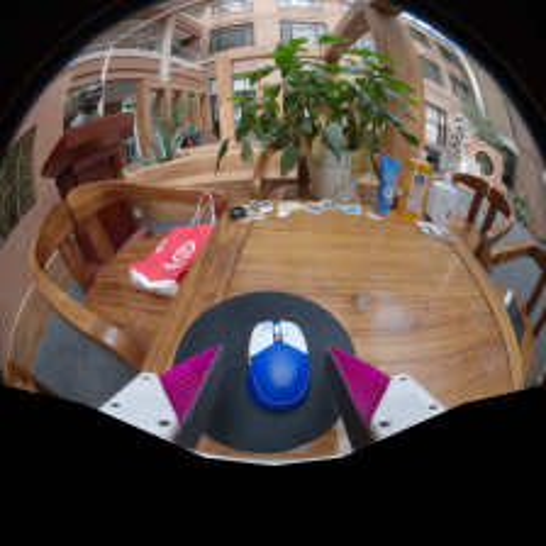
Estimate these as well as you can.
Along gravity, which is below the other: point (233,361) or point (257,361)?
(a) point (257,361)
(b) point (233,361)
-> b
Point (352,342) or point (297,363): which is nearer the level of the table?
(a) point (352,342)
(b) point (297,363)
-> a
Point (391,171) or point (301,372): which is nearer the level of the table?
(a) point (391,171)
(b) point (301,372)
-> b
